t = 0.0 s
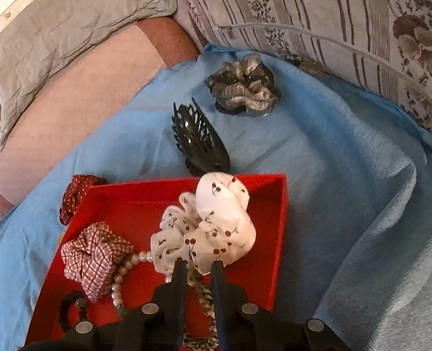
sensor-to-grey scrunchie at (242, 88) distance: 24.6 centimeters
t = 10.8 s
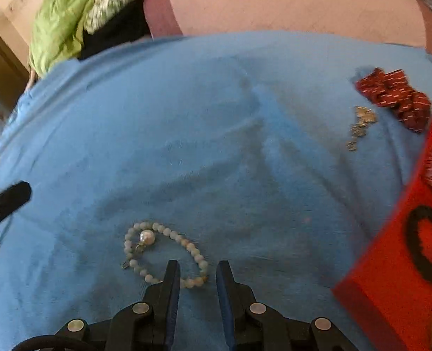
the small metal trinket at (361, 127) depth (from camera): 17.5 centimeters
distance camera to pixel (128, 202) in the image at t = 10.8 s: 17.5 centimeters
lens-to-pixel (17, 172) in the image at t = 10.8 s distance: 27.4 centimeters
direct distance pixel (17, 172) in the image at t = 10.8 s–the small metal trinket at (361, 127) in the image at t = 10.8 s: 52.0 centimeters
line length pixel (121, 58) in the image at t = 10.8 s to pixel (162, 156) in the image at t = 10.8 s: 37.9 centimeters
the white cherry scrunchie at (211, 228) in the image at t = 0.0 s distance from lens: 13.6 centimeters
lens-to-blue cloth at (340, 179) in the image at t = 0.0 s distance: 17.2 centimeters
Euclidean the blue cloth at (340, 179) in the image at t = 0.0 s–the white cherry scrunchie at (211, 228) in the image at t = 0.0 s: 12.7 centimeters
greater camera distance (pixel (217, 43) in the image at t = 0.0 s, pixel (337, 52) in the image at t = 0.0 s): pixel (217, 43) in the image at t = 0.0 s
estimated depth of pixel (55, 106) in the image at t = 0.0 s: 43.2 centimeters
